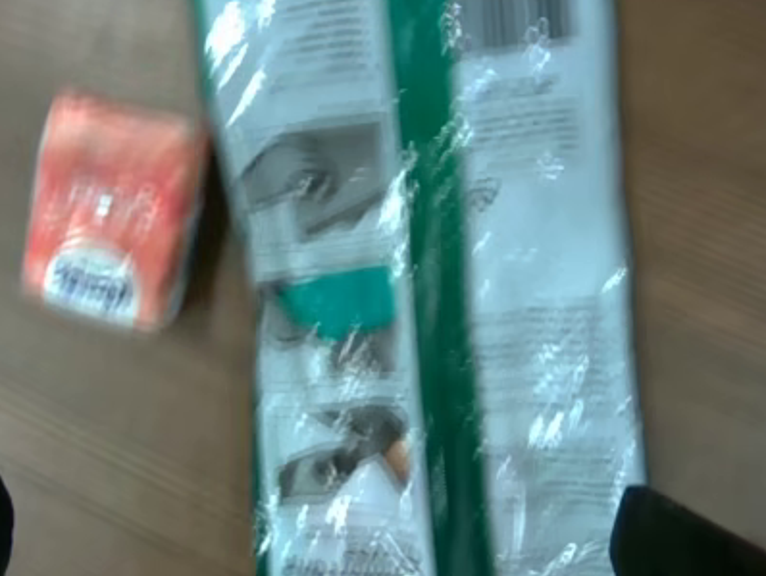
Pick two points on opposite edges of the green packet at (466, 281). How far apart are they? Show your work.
Actual size ≈ 12.4 cm
Edge pixels: (260, 295), (629, 271)
Apparent size = √((629 − 260)² + (295 − 271)²) = 370 px
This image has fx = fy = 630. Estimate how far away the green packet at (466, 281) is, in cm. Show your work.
Distance from the camera = focal length × actual size ÷ apparent size = 630 × 12.4 ÷ 370 = 21.1 cm
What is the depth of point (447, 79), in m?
0.20
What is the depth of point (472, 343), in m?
0.21
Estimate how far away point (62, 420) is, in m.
0.26
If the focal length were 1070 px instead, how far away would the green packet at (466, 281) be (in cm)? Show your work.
Distance from the camera = focal length × actual size ÷ apparent size = 1070 × 12.4 ÷ 370 = 35.9 cm
